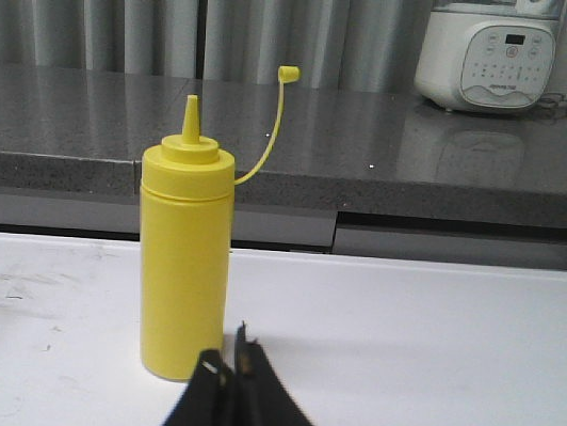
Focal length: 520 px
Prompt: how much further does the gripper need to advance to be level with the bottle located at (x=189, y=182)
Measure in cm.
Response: It's 21.2 centimeters.

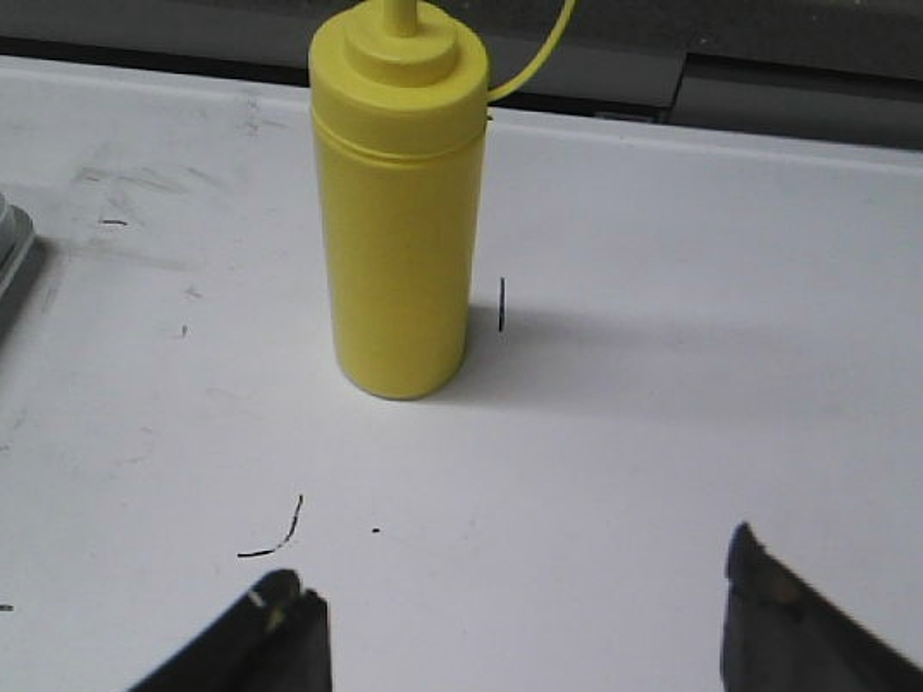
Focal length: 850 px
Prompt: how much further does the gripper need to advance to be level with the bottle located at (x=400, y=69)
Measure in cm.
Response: It's 19.0 centimeters.

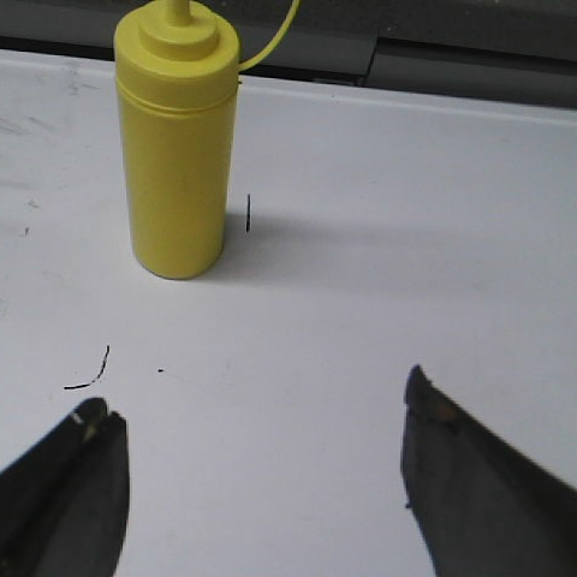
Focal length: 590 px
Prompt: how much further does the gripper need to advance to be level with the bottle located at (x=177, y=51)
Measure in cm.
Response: It's 19.0 centimeters.

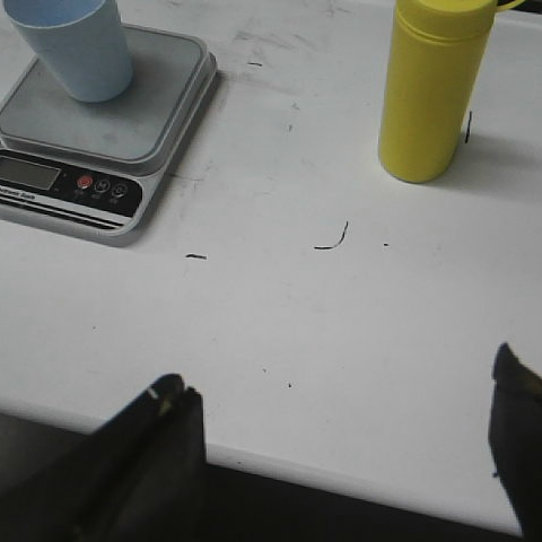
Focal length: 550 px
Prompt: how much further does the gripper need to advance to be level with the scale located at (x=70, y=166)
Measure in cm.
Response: It's 34.0 centimeters.

